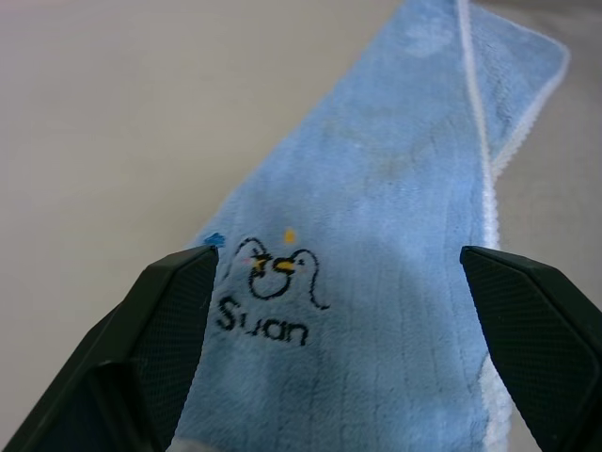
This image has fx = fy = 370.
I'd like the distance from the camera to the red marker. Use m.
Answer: I don't see the red marker anywhere in the frame.
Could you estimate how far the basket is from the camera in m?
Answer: I can't find the basket in this picture.
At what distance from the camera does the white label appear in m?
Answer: I don't see the white label anywhere in the frame.
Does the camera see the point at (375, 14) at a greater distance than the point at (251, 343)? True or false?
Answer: True.
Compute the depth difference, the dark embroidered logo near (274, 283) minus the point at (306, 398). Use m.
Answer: About 0.023m.
